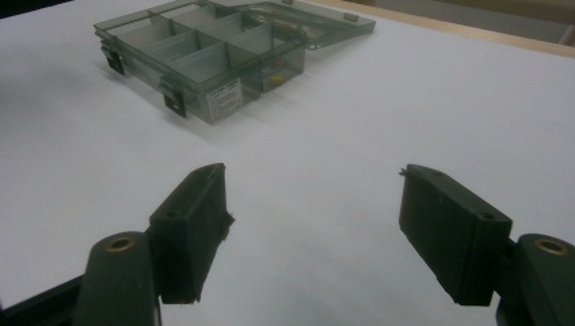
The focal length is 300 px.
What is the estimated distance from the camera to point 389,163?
223mm

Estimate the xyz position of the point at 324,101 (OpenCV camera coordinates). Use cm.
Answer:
(3.6, -5.8, 27.9)

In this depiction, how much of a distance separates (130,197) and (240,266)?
0.321 ft

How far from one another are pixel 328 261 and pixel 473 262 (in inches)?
4.32

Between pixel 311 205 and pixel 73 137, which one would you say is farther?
pixel 73 137

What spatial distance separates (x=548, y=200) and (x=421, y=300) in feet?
0.402

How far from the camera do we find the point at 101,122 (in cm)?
26.7

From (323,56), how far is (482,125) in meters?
0.178

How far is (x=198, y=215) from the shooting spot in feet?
0.241

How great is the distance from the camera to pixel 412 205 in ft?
0.301

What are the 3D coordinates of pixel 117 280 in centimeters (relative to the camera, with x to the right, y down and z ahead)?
(-3.1, 2.1, 5.4)

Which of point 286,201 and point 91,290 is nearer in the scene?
point 91,290

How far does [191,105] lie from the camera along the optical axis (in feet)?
0.833

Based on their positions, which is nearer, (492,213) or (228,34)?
(492,213)

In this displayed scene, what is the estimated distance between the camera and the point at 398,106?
10.67 inches

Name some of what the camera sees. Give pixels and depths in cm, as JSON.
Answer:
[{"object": "box", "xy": [197, 55], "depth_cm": 26.6}]

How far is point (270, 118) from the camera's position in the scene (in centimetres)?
26.3

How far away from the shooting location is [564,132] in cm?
24.2
